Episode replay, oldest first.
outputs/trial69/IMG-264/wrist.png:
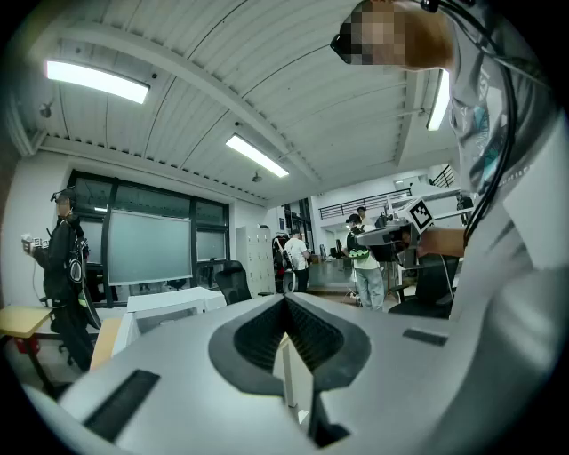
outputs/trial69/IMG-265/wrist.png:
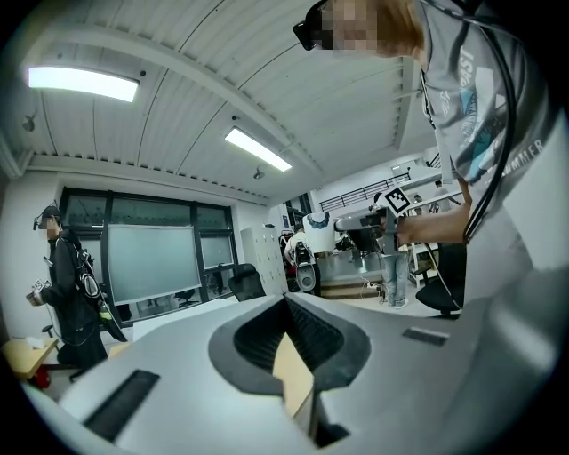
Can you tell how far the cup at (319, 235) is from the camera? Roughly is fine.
31 centimeters
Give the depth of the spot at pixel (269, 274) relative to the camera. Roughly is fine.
302 centimeters
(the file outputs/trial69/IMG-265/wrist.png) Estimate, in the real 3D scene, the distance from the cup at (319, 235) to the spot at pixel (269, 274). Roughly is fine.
295 centimeters
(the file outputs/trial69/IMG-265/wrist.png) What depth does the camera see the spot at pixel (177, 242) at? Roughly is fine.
220 centimeters
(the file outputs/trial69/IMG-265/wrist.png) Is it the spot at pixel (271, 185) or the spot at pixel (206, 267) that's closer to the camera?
the spot at pixel (206, 267)
